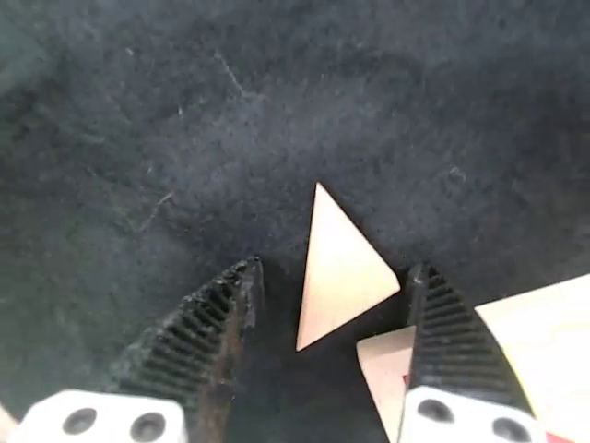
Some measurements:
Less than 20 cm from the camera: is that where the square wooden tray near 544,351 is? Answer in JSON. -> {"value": true}
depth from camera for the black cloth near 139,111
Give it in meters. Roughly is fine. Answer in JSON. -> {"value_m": 0.10}
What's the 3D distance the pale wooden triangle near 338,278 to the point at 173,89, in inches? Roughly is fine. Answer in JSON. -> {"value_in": 3}
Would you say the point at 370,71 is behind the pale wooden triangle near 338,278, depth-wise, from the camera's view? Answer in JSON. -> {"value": false}
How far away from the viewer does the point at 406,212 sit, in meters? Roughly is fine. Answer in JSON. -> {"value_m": 0.11}
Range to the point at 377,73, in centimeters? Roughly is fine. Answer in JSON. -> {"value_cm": 10}
